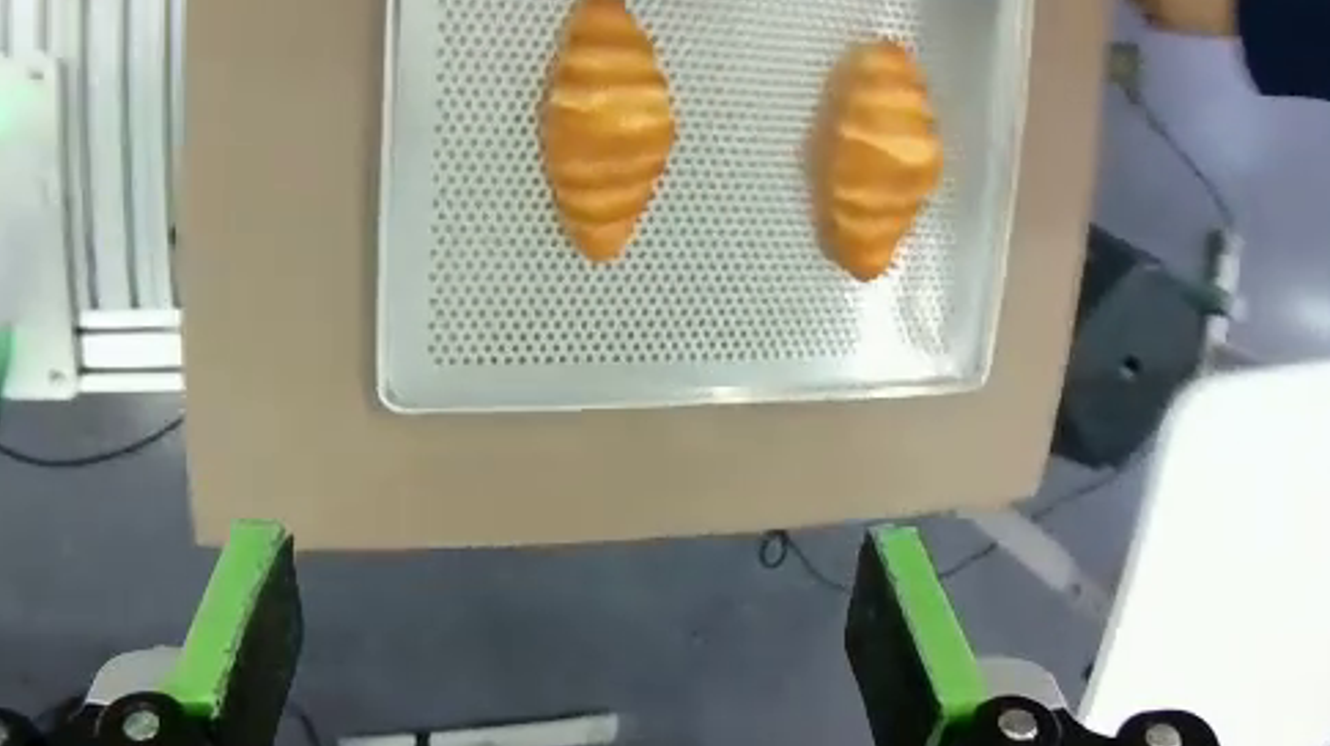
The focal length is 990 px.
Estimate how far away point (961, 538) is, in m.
1.81
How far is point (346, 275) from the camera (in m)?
0.55
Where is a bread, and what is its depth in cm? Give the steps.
Location: (610, 130)
Edges: (541, 127), (673, 127)
Apparent size = 673 − 541 = 132 px
True size ≈ 7.0 cm
Distance from the camera = focal length × true size / apparent size = 990 × 7.0 / 132 = 52.5 cm
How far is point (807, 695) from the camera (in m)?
1.82
